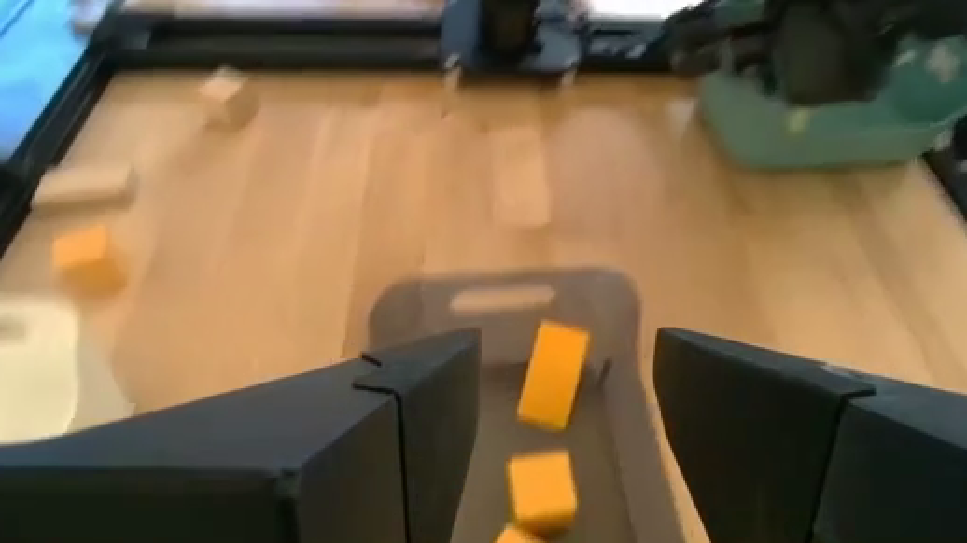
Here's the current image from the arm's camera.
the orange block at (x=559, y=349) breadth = 2.9 centimetres
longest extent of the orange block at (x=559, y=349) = 6.1 centimetres
